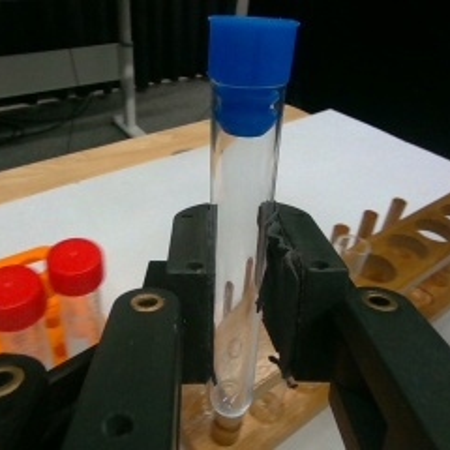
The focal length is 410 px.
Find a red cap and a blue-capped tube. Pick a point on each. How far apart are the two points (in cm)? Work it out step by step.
Red cap: at (12, 293), depth ~ 12.8 cm
Blue-capped tube: at (252, 42), depth ~ 5.9 cm
Offset across the image ~ 8.2 cm
Depth offset = 12.8 - 5.9 = 6.9 cm
Distance = sqrt(offset across the image**2 + depth offset**2) = sqrt(8.2**2 + 6.9**2) = 10.7 cm
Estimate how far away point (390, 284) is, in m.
0.199
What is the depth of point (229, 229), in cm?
7.6
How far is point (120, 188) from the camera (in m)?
0.409
